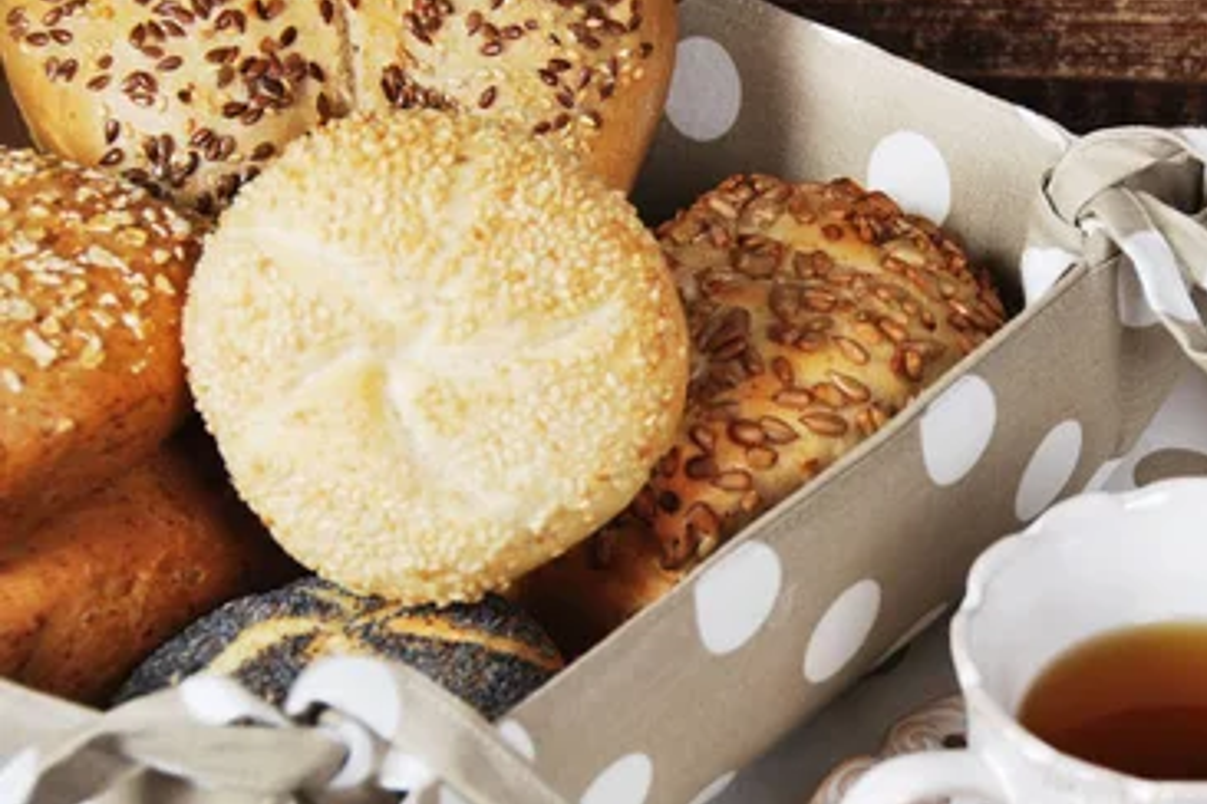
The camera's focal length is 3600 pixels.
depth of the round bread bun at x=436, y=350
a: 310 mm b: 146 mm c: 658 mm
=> c
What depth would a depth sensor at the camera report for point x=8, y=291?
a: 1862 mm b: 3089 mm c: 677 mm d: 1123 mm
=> c
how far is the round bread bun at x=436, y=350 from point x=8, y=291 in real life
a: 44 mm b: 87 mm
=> b
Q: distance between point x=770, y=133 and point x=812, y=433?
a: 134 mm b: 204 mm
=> a
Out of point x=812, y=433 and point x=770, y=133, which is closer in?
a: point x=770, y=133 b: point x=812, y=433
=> b
